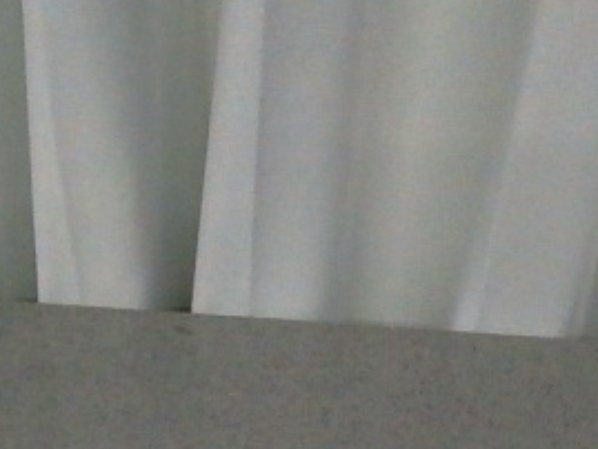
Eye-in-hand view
What depth does the camera see the point at (156, 221) at, in centimetres? Answer: 66.6cm
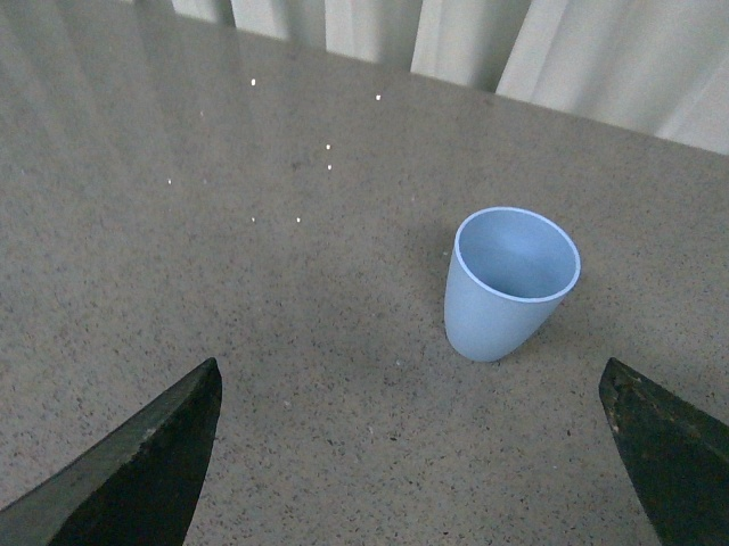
What depth does the camera see the point at (426, 420) at, in centimetres? Answer: 31.9cm
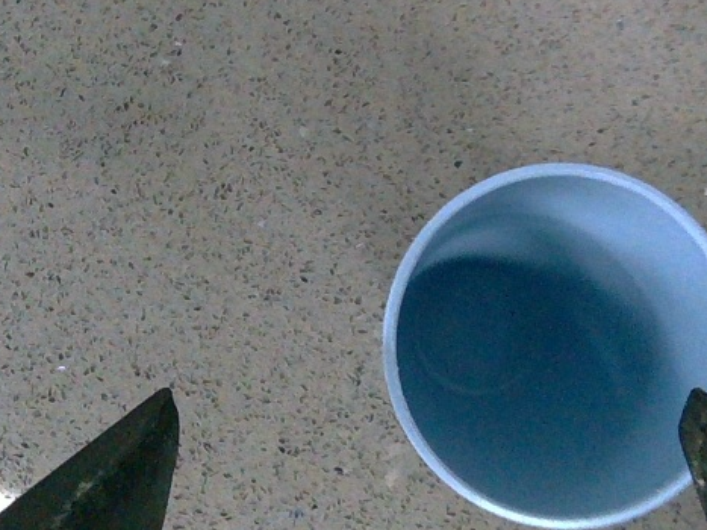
What depth does the camera see the point at (341, 174) at, in centimetres? Answer: 23.6cm
